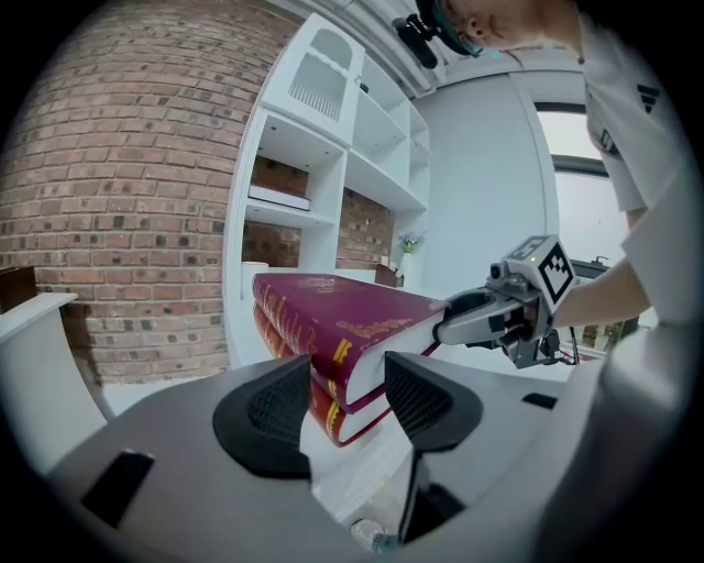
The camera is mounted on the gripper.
The scene depth at the spot at [387, 127] is 641 millimeters.
A string stretched from the spot at [200, 216] to the spot at [329, 124] would measure 524 millimeters.
The camera is separated from the spot at [455, 154] by 881 millimeters.
